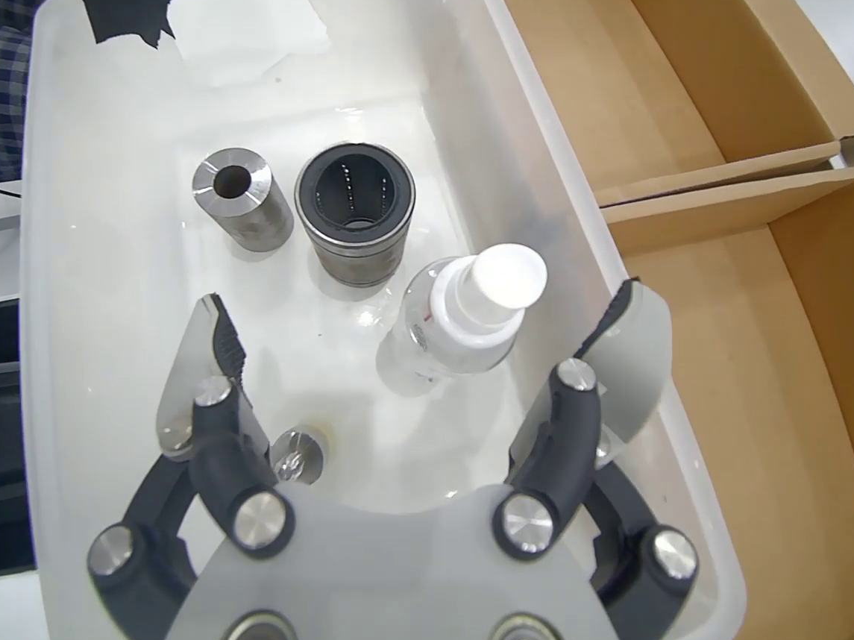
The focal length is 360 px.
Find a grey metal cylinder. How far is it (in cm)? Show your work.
Pixel: (234, 185)
Endpoints: (206, 157), (287, 238)
Apparent size = sqrt((287 - 206)^2 + (238 - 157)^2) = 115 px
Physical size ≈ 5.8 cm
Distance from the camera = focal length * physical size / apparent size = 360 * 5.8 / 115 = 18.2 cm
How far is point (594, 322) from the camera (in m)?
0.131
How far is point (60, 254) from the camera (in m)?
0.124
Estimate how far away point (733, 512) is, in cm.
18.9
